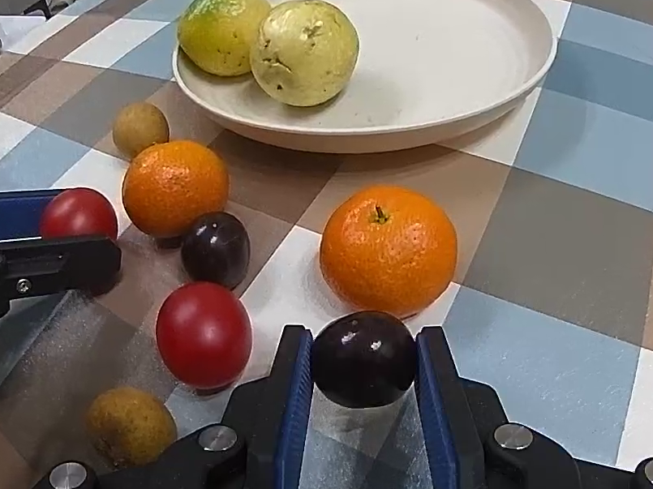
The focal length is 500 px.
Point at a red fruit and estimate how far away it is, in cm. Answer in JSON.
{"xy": [205, 329], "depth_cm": 13.7}
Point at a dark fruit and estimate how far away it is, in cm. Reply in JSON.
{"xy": [363, 355], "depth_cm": 11.7}
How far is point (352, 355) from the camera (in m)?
0.12
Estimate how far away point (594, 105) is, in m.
0.24
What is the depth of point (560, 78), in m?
0.26
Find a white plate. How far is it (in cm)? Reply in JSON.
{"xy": [457, 44], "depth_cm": 27.4}
